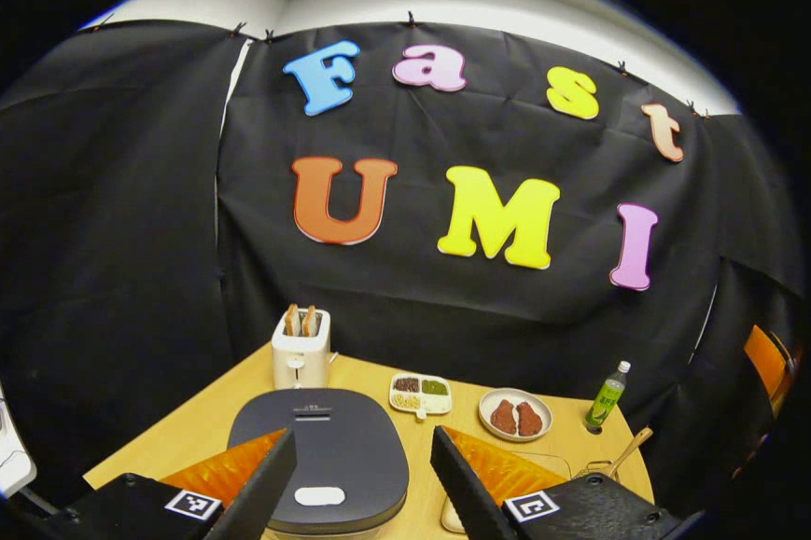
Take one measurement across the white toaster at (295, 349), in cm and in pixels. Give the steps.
Actual size ≈ 11.8 cm
Edges: (272, 350), (330, 348)
Size in the image = √((330 - 272)² + (350 - 348)²) = 58 px
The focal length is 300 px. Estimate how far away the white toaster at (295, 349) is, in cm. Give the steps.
Distance from the camera = focal length · actual size / size in the image = 300 · 11.8 / 58 = 61.0 cm
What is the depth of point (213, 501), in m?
0.061
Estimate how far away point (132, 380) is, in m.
0.664
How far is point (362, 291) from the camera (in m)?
0.859
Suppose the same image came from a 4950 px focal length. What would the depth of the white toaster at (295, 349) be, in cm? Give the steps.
Distance from the camera = focal length · actual size / size in the image = 4950 · 11.8 / 58 = 1007.1 cm
